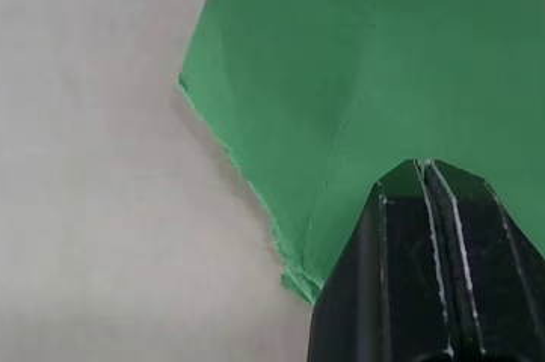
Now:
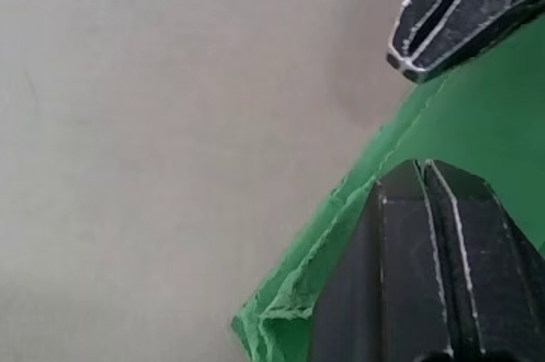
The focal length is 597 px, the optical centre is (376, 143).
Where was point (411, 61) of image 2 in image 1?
moved
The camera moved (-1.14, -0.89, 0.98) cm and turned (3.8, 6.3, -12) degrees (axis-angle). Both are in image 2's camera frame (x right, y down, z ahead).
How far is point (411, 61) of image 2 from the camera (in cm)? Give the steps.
Match in image 1: it moved, so can't triangulate
Depth ~ 10.0 cm
